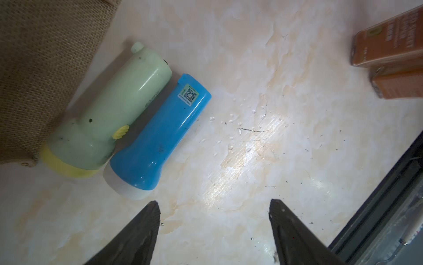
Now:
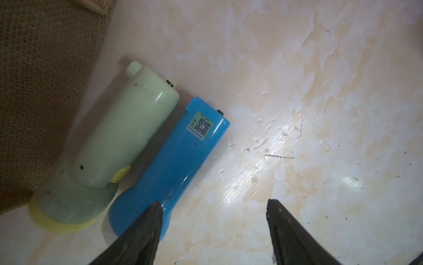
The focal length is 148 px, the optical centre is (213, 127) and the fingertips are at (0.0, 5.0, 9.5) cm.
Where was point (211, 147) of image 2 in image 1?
[197, 113]
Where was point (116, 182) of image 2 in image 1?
[117, 138]
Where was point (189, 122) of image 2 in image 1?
[180, 91]
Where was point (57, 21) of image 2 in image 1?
[76, 4]
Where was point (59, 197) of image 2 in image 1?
[70, 142]
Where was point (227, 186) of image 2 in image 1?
[208, 153]
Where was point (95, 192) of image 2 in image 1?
[99, 144]
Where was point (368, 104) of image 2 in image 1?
[313, 93]
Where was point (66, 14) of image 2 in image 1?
[83, 0]
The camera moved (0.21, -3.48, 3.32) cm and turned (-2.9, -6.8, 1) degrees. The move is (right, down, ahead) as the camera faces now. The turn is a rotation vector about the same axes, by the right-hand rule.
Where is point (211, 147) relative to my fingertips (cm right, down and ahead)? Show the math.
Same point in image 1: (197, 113)
Lens distortion: small
Corrected for the turn = (197, 113) rotated by (2.9, 6.8, -1) degrees = (214, 106)
Disparity in y = 106 - 147 = -41 px
Pixels from centre = 106 - 127 = -21 px
Depth = (focal length * move down - pixels from centre * move ahead) / disparity = (148 * (-3.48) - (-21) * 3.32) / (-41) = (-515.04 - (-69.72)) / (-41) = -445.32 / (-41) = 10.9 cm
Right of the camera = (x - centre x) * depth / focal length = (211 - 213) * 10.9 / 148 = -0.1 cm
Down from the camera = (y - centre y) * depth / focal length = (147 - 127) * 10.9 / 148 = 1.5 cm
Offset = (right, down, depth) - fingertips = (-0.1, 1.5, 10.9) - (0.0, 5.0, 9.5) = (-0.1, -3.5, 1.4) cm
If I closed now, would that point be between the fingertips? no
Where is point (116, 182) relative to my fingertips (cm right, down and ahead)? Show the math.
Same point in image 1: (117, 138)
Lens distortion: small
Corrected for the turn = (117, 138) rotated by (2.9, 6.8, -1) degrees = (141, 131)
Disparity in y = 131 - 182 = -51 px
Pixels from centre = 131 - 127 = 4 px
Depth = (focal length * move down - pixels from centre * move ahead) / disparity = (148 * (-3.48) - 4 * 3.32) / (-51) = (-515.04 - 13.28) / (-51) = -528.32 / (-51) = 10.4 cm
Right of the camera: about -6.8 cm
Down from the camera: about 3.6 cm
Offset = (right, down, depth) - fingertips = (-6.8, 3.6, 10.4) - (0.0, 5.0, 9.5) = (-6.8, -1.4, 0.9) cm
If I closed now, would that point be between the fingertips? no
